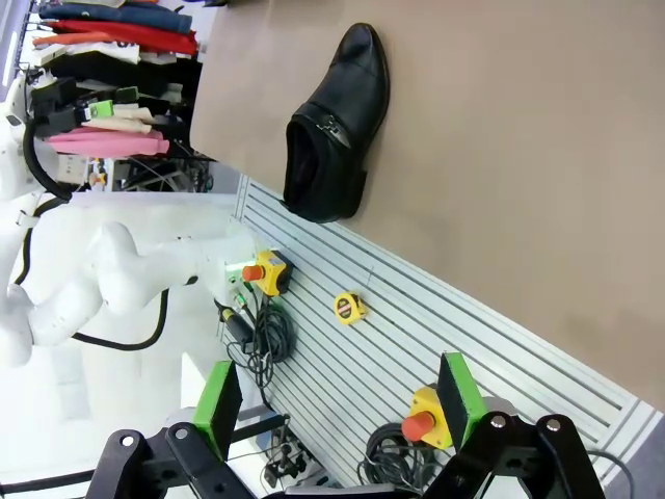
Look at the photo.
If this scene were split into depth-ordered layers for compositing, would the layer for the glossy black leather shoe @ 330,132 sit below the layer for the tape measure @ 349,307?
No.
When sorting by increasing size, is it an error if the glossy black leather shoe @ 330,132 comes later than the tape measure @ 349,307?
No.
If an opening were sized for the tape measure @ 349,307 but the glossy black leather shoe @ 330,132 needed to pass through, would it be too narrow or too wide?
Too narrow.
